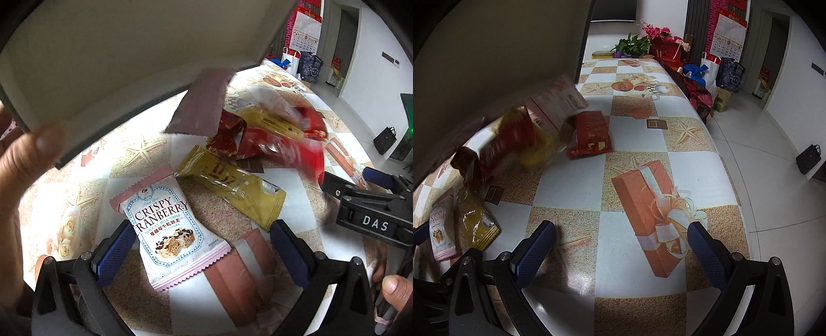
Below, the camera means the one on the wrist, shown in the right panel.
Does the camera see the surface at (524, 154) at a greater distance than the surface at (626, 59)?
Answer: No.
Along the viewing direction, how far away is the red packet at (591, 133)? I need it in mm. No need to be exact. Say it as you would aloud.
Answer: One hundred forty-eight millimetres.
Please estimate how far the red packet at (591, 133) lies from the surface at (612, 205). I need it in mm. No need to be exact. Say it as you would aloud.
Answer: Seventy-three millimetres.
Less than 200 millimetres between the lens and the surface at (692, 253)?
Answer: Yes.
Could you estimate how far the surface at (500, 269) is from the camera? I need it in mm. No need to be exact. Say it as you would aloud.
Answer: Fifty millimetres.
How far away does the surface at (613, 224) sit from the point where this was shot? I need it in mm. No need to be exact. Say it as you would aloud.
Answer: One hundred twelve millimetres.
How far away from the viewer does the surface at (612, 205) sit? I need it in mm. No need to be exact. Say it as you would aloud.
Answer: One hundred twenty-one millimetres.
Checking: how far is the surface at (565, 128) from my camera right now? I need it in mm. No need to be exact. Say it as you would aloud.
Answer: One hundred seventy-eight millimetres.
